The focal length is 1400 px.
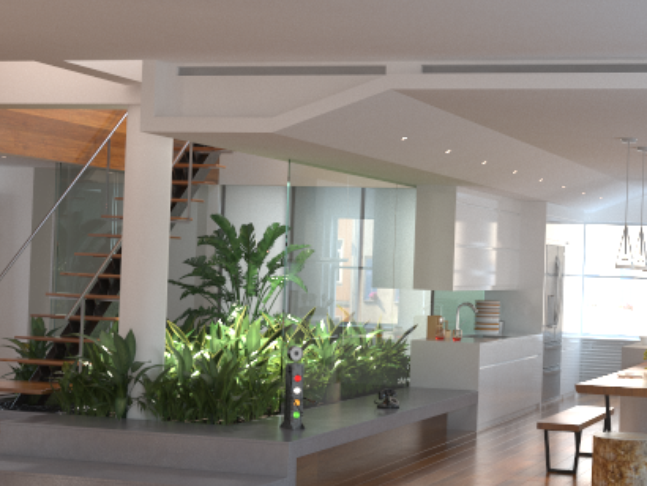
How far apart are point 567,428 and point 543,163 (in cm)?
313

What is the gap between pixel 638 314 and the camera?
1745 cm

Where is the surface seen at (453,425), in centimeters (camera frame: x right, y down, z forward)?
(121, 169, 1295)

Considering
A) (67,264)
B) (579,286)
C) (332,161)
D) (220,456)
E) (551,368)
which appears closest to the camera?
(220,456)

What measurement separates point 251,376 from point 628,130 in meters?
3.24

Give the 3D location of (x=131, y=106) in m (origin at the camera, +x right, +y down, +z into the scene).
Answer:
(-1.34, -0.96, 10.09)

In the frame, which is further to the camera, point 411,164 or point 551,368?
point 551,368

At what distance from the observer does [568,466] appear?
35.0 feet

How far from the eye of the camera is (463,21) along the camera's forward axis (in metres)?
6.81

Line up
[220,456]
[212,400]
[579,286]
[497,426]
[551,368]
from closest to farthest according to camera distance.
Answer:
[220,456]
[212,400]
[497,426]
[551,368]
[579,286]

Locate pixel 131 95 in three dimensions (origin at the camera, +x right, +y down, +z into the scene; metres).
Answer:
(-1.33, -1.04, 10.05)

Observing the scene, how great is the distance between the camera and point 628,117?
9.01 m

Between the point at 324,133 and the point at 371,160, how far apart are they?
4.89 ft

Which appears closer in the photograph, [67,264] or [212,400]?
[212,400]

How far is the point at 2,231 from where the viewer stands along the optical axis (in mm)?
14274

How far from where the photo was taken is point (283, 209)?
47.2 ft

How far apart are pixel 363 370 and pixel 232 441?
315 centimetres

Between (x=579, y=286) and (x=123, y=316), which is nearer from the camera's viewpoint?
(x=123, y=316)

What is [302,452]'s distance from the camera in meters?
9.06

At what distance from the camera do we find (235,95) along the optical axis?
866cm

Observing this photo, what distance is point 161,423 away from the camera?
971cm

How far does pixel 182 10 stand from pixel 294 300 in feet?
13.2

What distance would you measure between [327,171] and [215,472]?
9.94 ft
